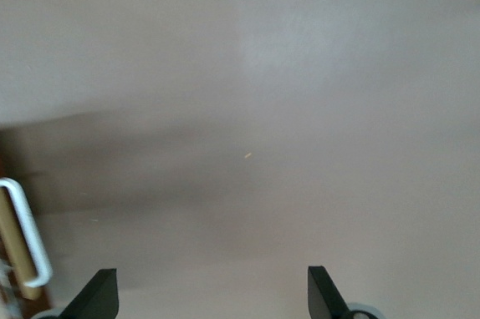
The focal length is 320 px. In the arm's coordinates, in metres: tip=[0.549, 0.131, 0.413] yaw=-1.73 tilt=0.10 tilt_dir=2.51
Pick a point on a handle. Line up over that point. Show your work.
Handle: pixel (29, 230)
Where the gripper would land: (236, 141)
Gap right in the picture ≈ -0.297 m
Gap up in the picture ≈ -0.107 m
Picture right, in the arm's axes = (cos(yaw), sin(yaw)) = (cos(-1.73), sin(-1.73)) = (-0.159, -0.987)
Picture up, in the arm's axes = (-sin(yaw), cos(yaw)) = (0.987, -0.159)
Move = gap right × picture right + gap up × picture up = -0.297 × (-0.159, -0.987) + (-0.107) × (0.987, -0.159) = (-0.058, 0.310) m
Target = tip + move = (0.549, 0.131) + (-0.058, 0.310) = (0.491, 0.441) m
Distance to move = √((-0.058)² + 0.310²) = 0.315 m
Lined up before the move (within 0.02 m)? 0.315 ≥ 0.02, so no
